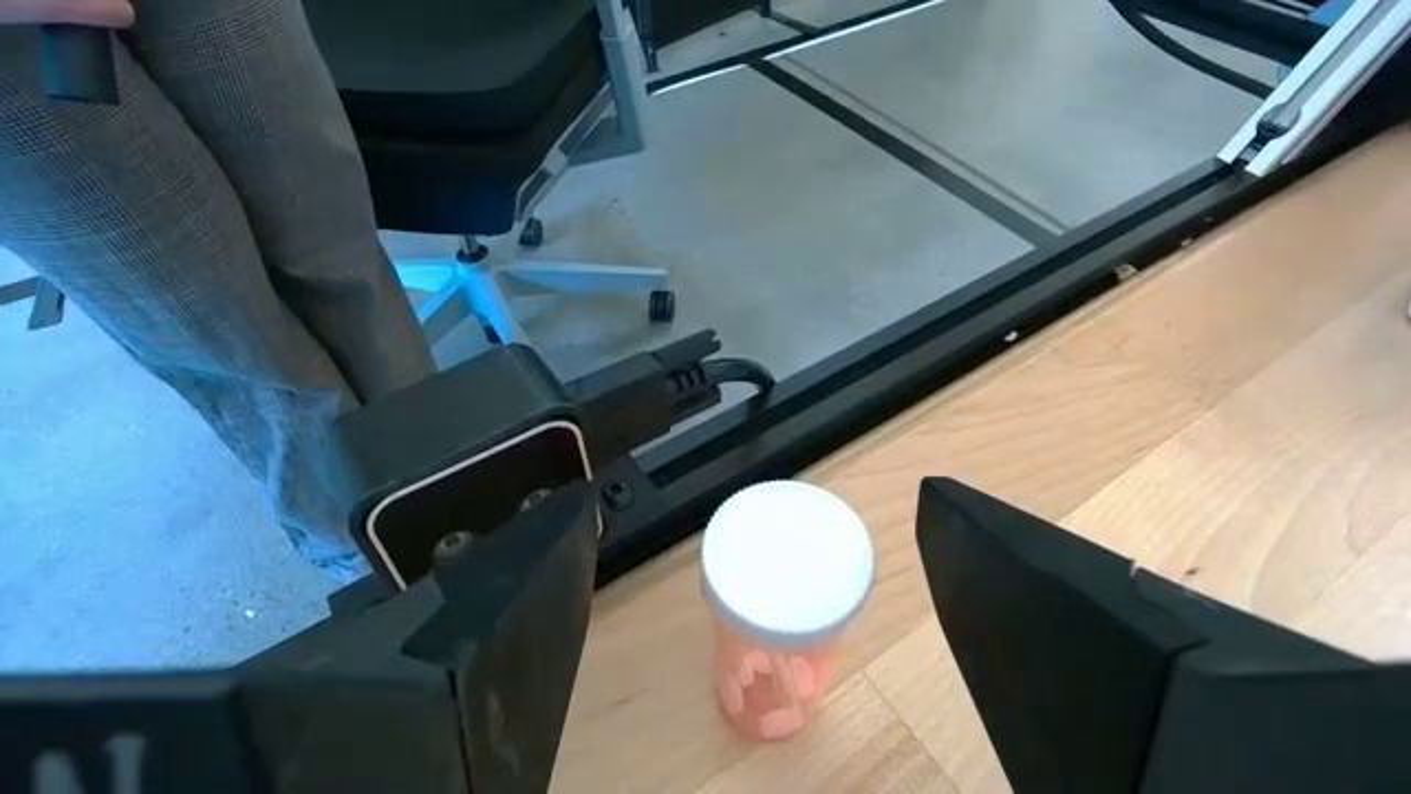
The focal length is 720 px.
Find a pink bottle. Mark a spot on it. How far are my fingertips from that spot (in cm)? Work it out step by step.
Where the fingertips would meet: at (770, 513), depth ~ 10.9 cm
Pink bottle: at (785, 607), depth ~ 10.6 cm
Ahead = object depth - fingertip depth = 10.6 - 10.9 = -0.3 cm
Right of the fingertips ~ 0.2 cm
Down from the fingertips ~ 1.4 cm
Straight-line distance = sqrt(ahead**2 + right**2 + down**2) = sqrt((-0.3)**2 + 0.2**2 + 1.4**2) = 1.4 cm
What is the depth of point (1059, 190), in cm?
169.8
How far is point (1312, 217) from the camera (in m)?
0.269
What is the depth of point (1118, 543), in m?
0.179
